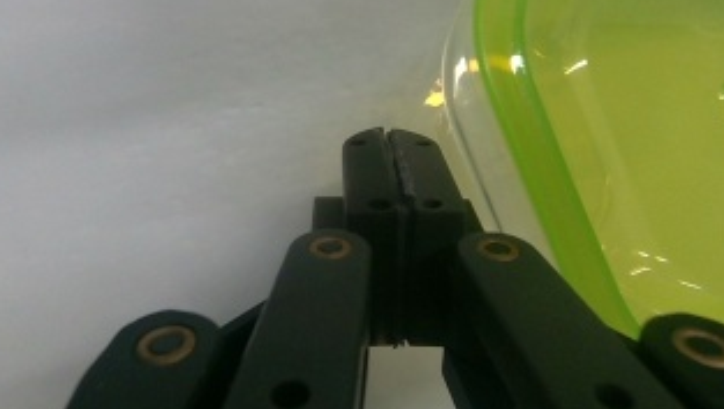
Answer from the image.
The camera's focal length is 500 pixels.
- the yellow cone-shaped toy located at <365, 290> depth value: yellow cone-shaped toy not found
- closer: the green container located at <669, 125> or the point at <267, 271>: the point at <267, 271>
